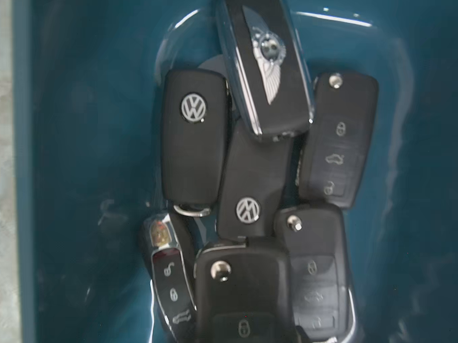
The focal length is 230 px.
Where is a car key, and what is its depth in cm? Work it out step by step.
Location: (338, 142)
Endpoints: (309, 131), (369, 144)
Size in the image = √((369 − 309)² + (144 − 131)²) = 61 px
Real size ≈ 2.8 cm
Depth = focal length × real size ÷ size in the image = 230 × 2.8 ÷ 61 = 10.6 cm
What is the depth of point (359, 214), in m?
0.125
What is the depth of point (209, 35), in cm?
11.2
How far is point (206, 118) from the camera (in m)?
0.106
